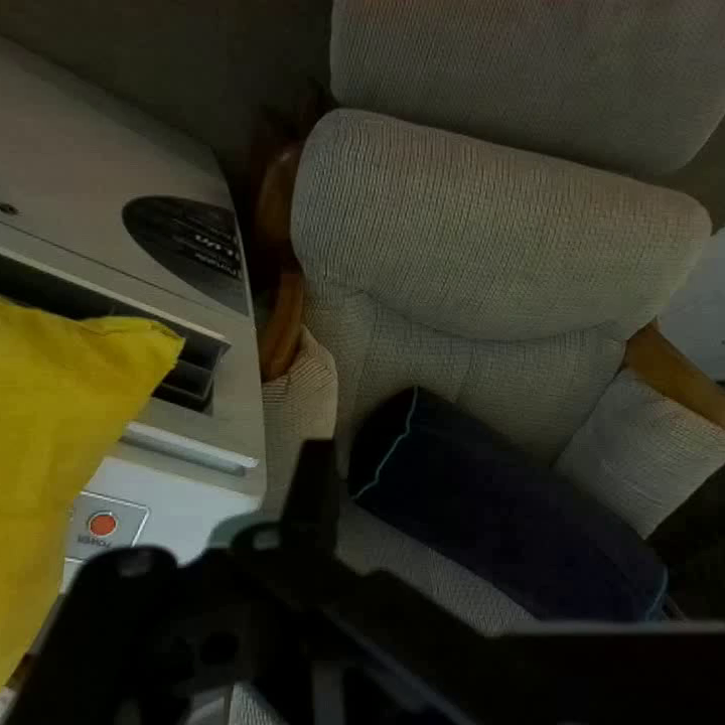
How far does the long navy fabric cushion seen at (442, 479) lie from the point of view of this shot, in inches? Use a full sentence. Relative to the camera, the long navy fabric cushion seen at (442, 479) sits at a depth of 35 inches.
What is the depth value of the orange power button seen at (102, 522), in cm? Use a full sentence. The distance from the camera to the orange power button seen at (102, 522) is 48 centimeters.
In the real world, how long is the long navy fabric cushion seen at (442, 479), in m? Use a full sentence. The longest side of the long navy fabric cushion seen at (442, 479) is approximately 0.47 meters.
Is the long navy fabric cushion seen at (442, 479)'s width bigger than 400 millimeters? no
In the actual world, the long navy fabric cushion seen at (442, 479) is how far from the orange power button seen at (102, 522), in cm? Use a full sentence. Going straight from the long navy fabric cushion seen at (442, 479) to the orange power button seen at (102, 522) covers 48 centimeters.
